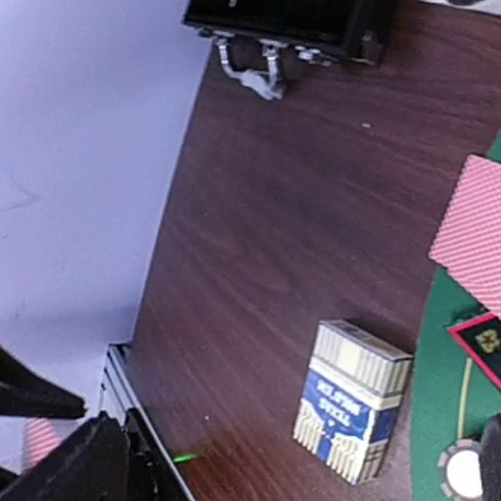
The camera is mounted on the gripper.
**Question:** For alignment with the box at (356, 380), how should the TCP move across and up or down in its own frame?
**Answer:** right by 3.5 centimeters, then down by 14.5 centimeters

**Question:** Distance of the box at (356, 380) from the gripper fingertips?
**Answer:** 21.7 centimeters

